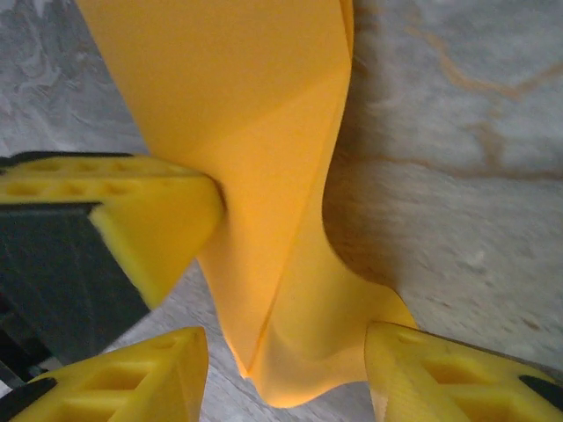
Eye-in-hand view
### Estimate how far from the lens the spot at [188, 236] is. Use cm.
10.4 centimeters

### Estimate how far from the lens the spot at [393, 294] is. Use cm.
8.5 centimeters

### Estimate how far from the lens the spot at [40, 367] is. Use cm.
10.8 centimeters

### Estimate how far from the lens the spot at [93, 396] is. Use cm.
5.9 centimeters

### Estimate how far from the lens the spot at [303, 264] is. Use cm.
9.6 centimeters

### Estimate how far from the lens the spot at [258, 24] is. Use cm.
8.2 centimeters

